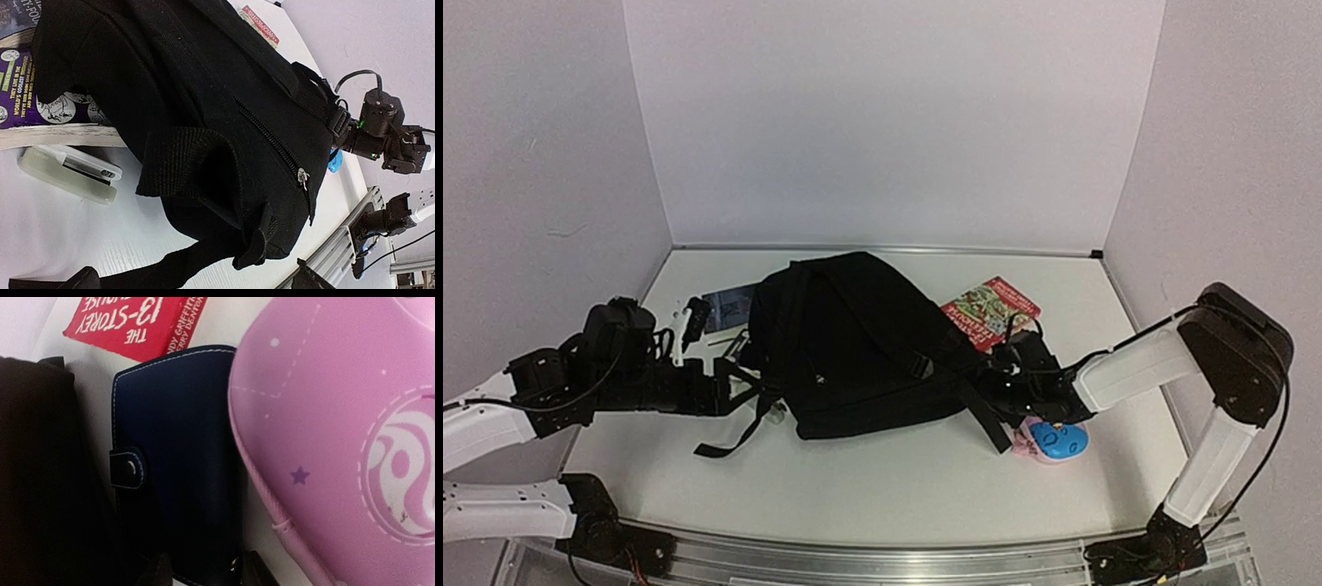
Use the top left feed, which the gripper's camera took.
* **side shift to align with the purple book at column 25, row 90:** left by 17 centimeters
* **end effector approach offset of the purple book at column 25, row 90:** 14 centimeters
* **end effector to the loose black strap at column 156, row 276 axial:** 4 centimeters
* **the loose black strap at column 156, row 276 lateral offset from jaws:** left by 3 centimeters
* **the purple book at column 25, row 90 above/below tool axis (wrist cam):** up by 6 centimeters
